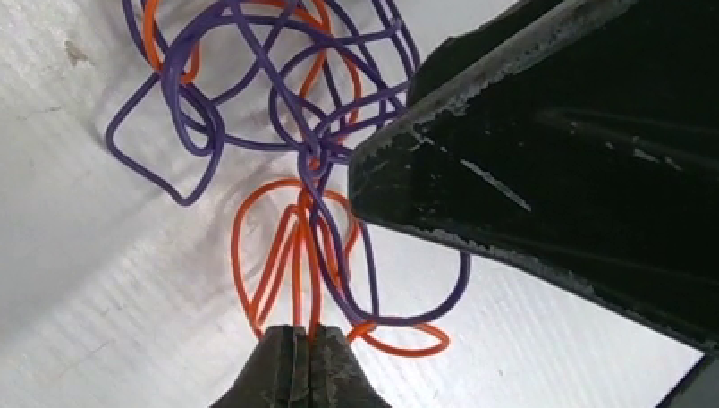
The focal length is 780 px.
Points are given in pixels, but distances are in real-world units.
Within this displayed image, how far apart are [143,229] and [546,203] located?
0.346 feet

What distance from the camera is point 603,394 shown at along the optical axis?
0.287 meters

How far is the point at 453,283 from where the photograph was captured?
0.238 metres

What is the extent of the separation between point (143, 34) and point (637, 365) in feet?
0.716

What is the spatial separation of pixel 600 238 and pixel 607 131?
1.7cm

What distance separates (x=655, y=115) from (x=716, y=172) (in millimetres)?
10

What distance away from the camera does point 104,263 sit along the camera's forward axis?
0.591 ft

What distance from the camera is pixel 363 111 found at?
0.207 m

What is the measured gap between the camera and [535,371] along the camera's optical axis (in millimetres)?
265

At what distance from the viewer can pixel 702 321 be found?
106 mm

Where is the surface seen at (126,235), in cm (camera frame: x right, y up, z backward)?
(-5.5, -0.7, -18.2)

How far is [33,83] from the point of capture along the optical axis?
16.5 centimetres

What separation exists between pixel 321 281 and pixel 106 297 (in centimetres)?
5.8

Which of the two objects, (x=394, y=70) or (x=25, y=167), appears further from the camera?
(x=394, y=70)

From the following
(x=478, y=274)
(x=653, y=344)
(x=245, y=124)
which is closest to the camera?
(x=245, y=124)

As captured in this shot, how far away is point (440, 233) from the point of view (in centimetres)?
12.2

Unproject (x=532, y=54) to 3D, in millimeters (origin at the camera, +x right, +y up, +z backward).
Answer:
(22, 19, -104)

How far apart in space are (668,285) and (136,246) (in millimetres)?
121

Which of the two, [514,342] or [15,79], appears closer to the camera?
[15,79]

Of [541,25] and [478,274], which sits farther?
[478,274]

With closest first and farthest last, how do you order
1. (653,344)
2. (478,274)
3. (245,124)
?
(245,124) → (478,274) → (653,344)

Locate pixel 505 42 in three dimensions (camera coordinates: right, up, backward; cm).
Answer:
(2.0, 2.2, -10.7)

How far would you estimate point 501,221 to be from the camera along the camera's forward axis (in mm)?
117
